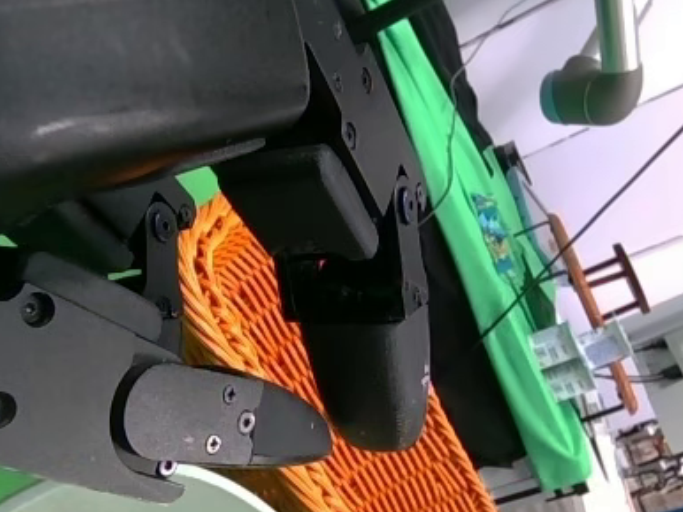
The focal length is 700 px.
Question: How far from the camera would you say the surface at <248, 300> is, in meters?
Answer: 0.395 meters, roughly.

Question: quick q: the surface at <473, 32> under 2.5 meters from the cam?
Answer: yes

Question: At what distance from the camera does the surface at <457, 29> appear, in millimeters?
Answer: Depth: 1769 millimeters.

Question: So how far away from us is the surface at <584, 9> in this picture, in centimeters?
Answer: 171.9 centimeters.

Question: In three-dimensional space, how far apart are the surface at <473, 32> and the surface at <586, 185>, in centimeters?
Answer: 51.5 centimeters

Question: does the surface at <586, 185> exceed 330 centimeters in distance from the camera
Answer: no

